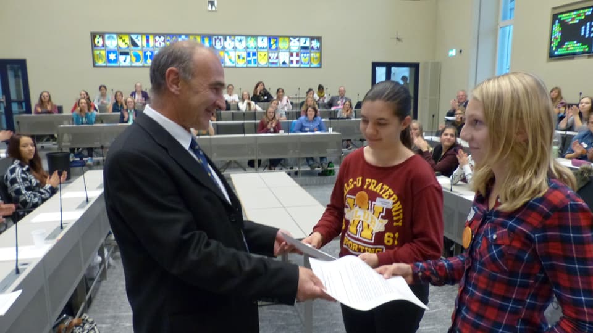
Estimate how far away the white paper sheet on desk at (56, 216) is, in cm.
270.1
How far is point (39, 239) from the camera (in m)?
2.10
